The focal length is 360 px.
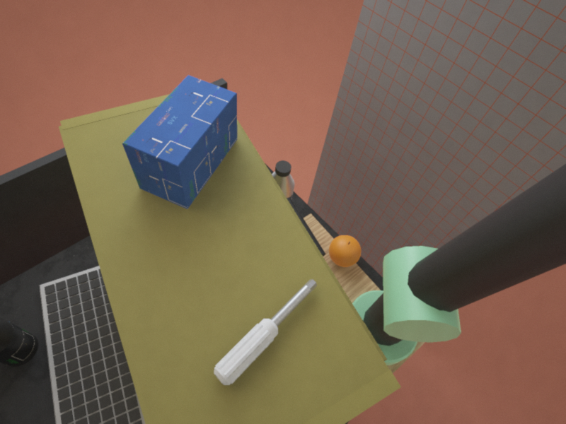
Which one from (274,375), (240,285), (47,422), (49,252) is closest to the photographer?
(274,375)

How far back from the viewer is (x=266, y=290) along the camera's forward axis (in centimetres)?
37.1

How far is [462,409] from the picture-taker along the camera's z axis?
1.464 m

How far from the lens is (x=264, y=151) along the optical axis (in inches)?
82.76

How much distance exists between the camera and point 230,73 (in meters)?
2.446

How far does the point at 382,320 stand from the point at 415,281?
13.3 cm

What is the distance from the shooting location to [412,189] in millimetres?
1060

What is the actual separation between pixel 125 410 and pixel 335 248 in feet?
1.516

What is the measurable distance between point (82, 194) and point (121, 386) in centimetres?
36.6

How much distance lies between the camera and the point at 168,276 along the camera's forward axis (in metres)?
0.369

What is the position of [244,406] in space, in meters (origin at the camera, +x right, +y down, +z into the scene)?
(-0.033, 0.168, 0.313)

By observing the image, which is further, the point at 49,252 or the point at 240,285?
the point at 49,252

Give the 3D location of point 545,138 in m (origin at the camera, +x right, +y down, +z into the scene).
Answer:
(0.516, -0.145, 0.715)

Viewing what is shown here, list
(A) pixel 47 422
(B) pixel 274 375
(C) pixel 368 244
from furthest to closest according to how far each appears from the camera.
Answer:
1. (C) pixel 368 244
2. (A) pixel 47 422
3. (B) pixel 274 375

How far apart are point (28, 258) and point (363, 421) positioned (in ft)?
4.178

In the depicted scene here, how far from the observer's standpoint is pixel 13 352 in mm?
575

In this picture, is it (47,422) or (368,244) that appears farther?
(368,244)

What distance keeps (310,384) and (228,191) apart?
227 millimetres

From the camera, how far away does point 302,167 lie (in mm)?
2067

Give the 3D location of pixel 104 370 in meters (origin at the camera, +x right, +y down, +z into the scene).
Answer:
(-0.301, 0.268, 0.614)

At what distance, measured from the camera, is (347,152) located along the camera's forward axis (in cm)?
119.7

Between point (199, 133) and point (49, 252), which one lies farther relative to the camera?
point (49, 252)

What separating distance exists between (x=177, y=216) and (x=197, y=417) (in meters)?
0.202
